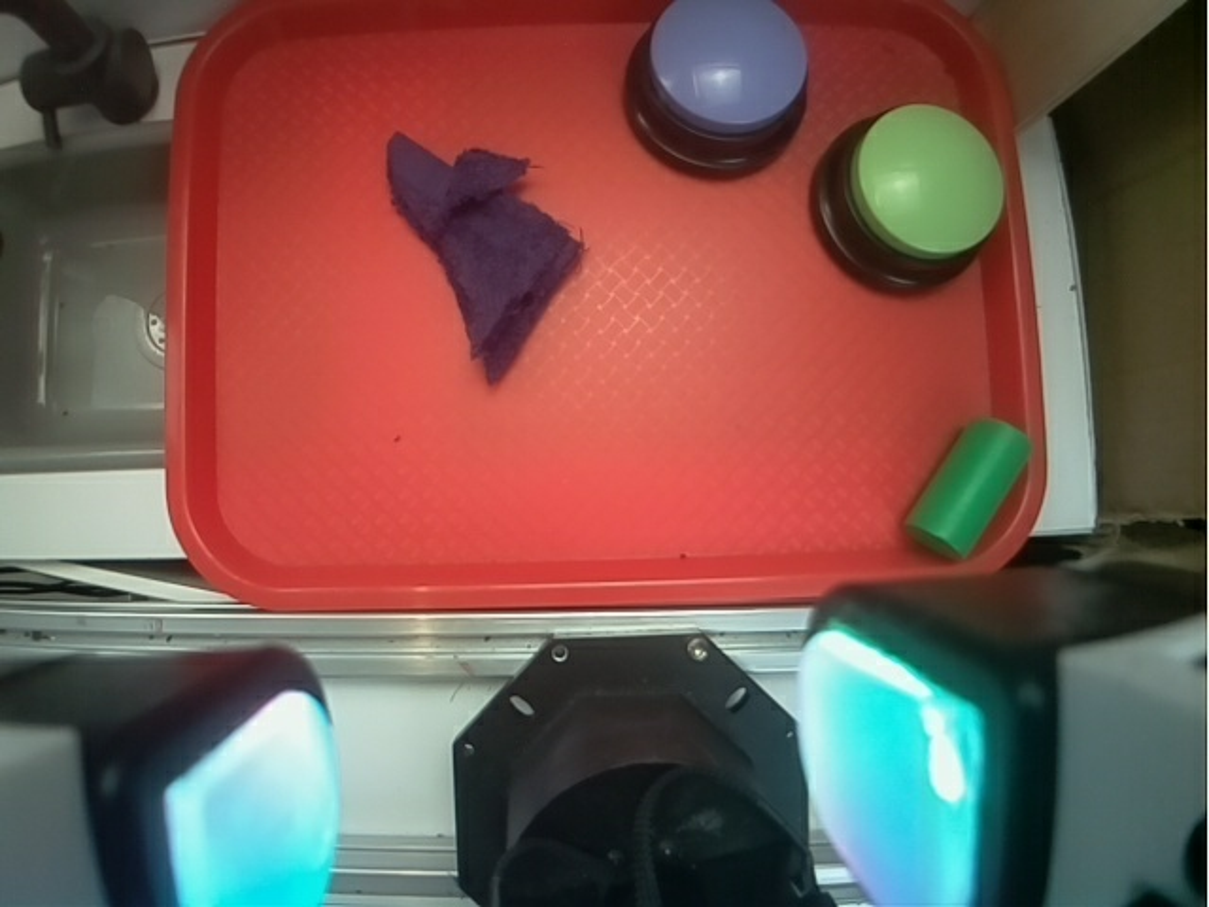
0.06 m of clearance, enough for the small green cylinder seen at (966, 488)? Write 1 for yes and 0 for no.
1
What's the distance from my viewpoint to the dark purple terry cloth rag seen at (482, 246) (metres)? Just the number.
0.280
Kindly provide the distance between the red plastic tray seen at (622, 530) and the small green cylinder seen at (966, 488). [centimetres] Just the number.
15.7
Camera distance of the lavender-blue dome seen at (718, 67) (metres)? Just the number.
0.271
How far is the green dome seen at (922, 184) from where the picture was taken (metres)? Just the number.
0.270
